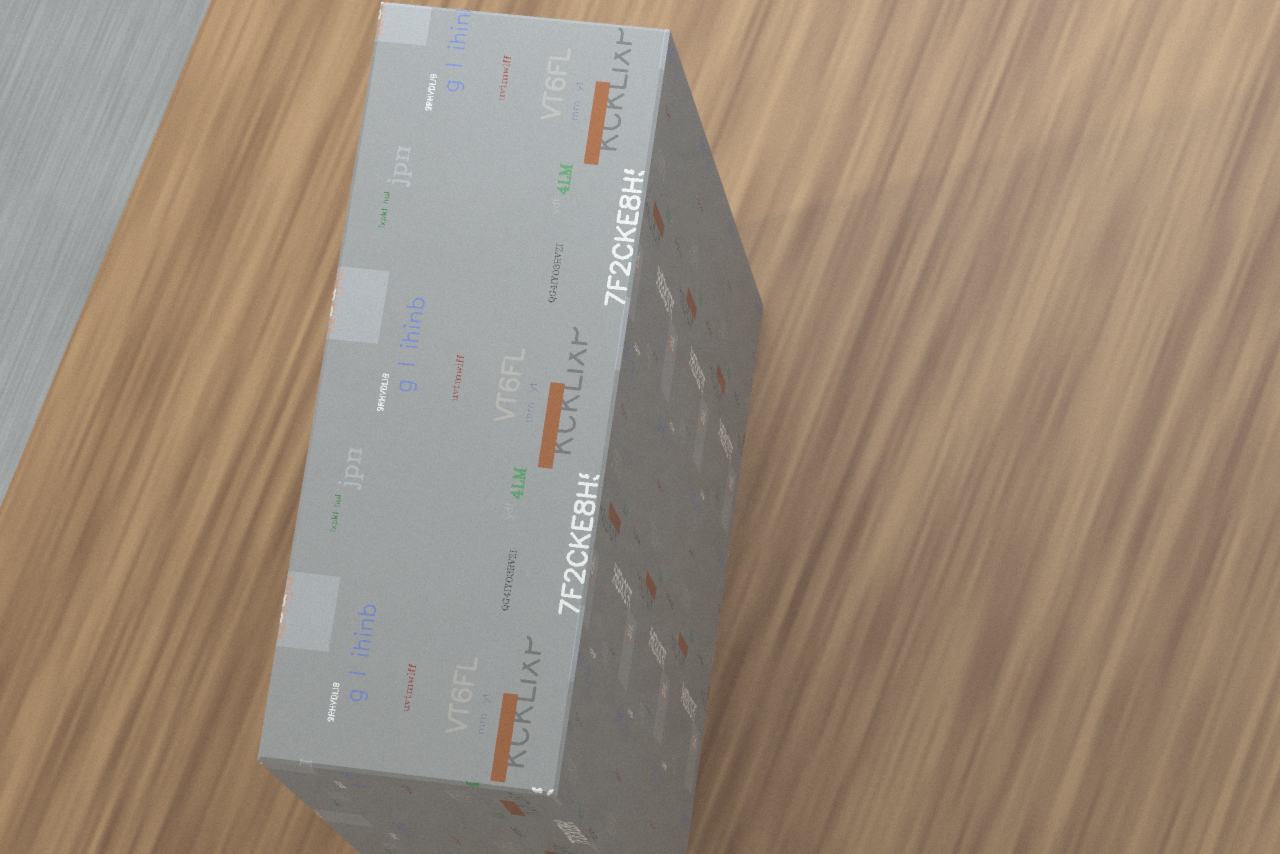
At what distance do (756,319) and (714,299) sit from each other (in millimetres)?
81

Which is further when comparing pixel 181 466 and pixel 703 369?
pixel 181 466

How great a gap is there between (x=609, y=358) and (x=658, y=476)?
0.247 ft

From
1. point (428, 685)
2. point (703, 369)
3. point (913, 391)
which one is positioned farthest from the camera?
point (913, 391)

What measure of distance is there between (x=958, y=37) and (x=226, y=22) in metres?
0.190

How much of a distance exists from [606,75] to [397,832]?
0.570 feet

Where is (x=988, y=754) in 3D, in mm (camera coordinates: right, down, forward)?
(85, 80, 1124)

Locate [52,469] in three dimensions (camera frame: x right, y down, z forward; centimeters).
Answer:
(-15.0, 1.1, 117.1)

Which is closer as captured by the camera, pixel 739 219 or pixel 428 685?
pixel 428 685

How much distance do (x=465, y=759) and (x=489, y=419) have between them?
2.77 inches

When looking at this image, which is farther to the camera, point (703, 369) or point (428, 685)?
point (703, 369)

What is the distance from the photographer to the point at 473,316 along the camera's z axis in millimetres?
945

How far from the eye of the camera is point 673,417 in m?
1.023

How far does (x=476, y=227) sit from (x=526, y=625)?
0.279ft

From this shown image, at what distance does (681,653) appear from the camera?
1078mm

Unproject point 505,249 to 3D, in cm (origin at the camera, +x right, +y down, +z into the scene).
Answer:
(-2.8, -3.7, 94.8)

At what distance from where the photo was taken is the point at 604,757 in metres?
0.976

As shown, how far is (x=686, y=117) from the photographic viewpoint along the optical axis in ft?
3.257

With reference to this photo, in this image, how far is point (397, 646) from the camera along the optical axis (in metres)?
0.930

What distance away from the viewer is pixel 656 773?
1.058 metres

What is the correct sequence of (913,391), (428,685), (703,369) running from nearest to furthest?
(428,685) → (703,369) → (913,391)

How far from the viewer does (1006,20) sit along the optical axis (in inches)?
46.09

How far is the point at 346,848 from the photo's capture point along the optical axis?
1137 millimetres
